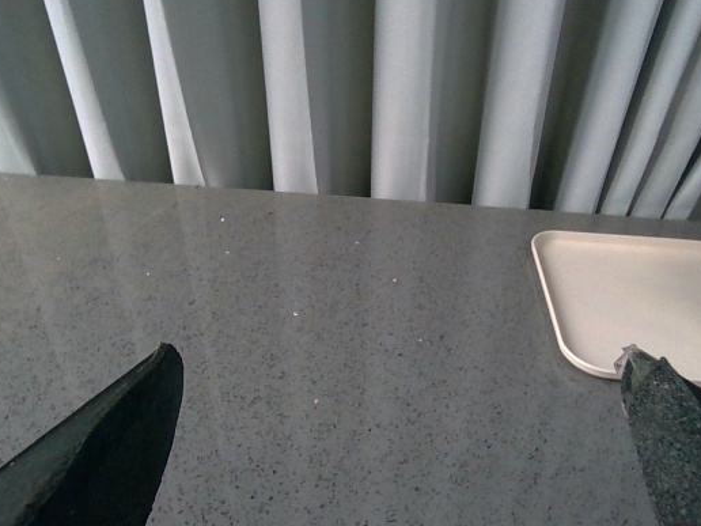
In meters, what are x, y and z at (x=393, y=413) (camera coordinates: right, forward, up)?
(0.031, 0.397, -0.110)

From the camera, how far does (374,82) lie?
2.051 feet

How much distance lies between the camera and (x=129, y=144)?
711 mm

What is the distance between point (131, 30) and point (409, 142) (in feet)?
1.160

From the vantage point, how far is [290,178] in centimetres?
70.6

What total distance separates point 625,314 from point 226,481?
1.236ft

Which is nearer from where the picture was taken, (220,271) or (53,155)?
(220,271)

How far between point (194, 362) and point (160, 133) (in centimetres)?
39.5

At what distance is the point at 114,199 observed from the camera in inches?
27.16

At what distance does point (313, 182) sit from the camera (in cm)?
69.8

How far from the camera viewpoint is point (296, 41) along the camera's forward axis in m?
0.577

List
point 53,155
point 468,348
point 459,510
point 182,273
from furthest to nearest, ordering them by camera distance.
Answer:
point 53,155 > point 182,273 > point 468,348 > point 459,510

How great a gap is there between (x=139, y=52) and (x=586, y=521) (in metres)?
0.653

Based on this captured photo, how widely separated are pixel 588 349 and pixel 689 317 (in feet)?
0.381

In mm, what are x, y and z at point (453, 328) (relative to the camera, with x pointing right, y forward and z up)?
(90, 481, -57)

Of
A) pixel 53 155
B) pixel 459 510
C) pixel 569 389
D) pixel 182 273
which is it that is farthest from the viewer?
pixel 53 155

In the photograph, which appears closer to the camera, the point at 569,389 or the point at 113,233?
the point at 569,389

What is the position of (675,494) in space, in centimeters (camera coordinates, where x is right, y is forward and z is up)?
(5.1, 8.5, -3.6)

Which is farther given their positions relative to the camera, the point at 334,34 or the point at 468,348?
the point at 334,34

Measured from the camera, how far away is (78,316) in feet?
1.608

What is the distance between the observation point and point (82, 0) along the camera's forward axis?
1.926 ft

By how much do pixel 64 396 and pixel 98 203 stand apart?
0.341 metres

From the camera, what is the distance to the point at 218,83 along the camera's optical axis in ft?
2.105
